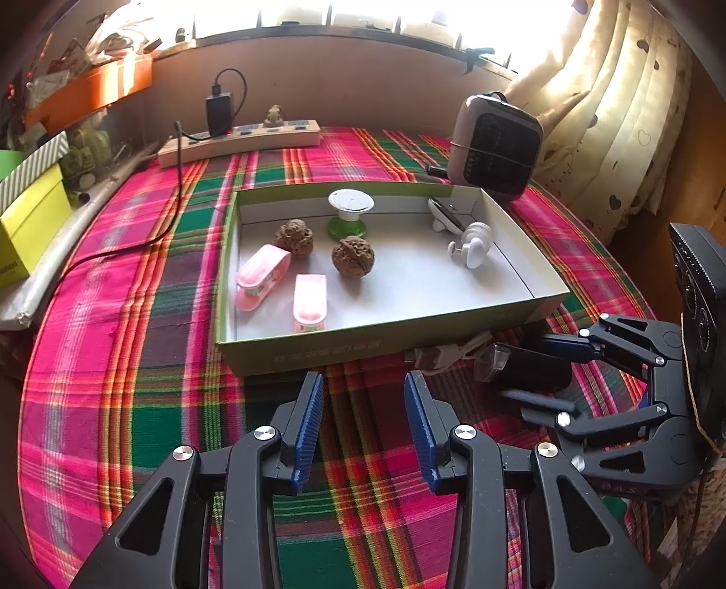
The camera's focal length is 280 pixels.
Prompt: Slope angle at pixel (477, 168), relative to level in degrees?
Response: 85

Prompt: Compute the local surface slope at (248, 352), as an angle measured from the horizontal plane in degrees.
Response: 89

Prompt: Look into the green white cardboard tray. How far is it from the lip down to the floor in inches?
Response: 1.4

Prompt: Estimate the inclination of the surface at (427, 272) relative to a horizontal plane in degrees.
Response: 1

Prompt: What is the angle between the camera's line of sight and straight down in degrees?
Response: 42

